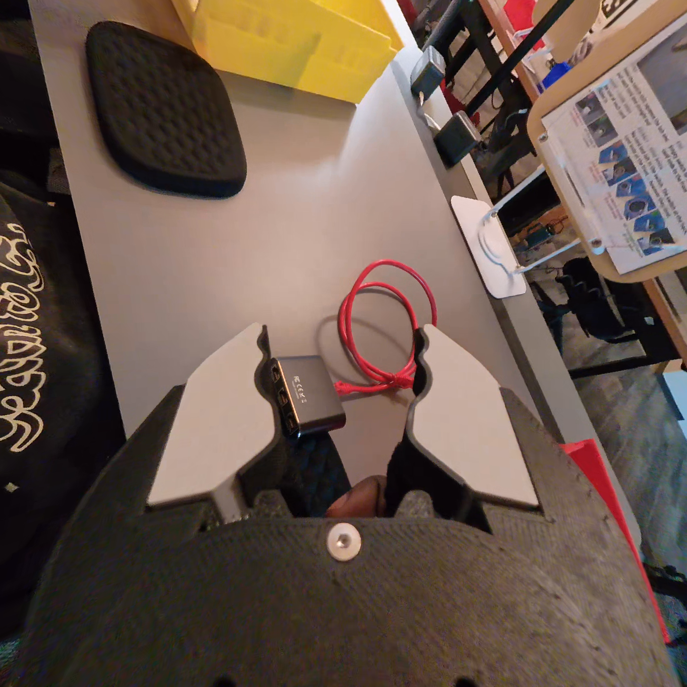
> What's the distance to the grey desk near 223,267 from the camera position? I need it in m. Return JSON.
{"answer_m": 0.284}
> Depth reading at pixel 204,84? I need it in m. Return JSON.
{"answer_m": 0.315}
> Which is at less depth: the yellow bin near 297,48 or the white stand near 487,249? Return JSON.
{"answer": "yellow bin"}
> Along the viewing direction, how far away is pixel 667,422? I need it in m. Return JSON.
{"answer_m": 3.191}
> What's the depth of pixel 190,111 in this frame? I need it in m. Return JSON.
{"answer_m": 0.297}
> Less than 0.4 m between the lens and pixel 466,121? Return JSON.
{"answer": false}
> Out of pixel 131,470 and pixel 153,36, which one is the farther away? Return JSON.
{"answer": "pixel 153,36"}
